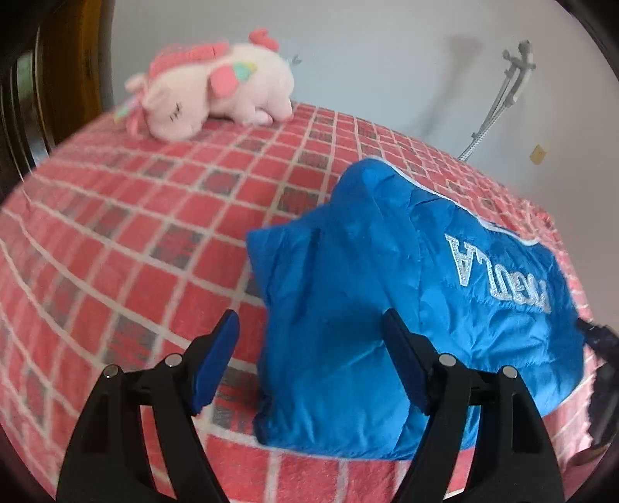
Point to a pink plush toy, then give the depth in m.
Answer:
[209,97], 0.281 m

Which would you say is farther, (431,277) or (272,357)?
(431,277)

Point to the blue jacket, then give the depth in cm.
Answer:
[406,310], 13.5 cm

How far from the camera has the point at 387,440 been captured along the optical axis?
9.4cm

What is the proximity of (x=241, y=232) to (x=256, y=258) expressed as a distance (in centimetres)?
7.5

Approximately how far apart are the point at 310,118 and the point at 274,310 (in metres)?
0.46

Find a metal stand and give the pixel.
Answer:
[499, 97]

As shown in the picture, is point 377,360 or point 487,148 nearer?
point 377,360

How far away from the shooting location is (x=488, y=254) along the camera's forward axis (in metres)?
0.21

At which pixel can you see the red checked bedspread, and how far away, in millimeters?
[135, 240], 184 millimeters

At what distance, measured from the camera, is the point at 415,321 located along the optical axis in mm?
133

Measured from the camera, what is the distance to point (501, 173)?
0.89 metres

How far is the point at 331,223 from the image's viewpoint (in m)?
0.17

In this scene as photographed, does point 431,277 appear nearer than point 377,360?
No

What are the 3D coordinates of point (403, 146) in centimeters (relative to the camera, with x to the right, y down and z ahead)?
(21.3, -24.3, 46.6)

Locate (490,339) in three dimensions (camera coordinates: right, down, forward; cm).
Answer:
(15.6, 7.3, 14.9)

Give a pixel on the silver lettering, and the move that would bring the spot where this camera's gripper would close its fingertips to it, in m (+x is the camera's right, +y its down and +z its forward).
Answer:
(499, 279), offset (0.198, -0.009, 0.055)

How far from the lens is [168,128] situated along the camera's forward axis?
277 millimetres

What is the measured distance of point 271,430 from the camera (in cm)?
9.5

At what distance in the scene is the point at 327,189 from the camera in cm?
29.0

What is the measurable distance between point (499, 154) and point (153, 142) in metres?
1.36

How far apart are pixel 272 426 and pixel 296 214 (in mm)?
201
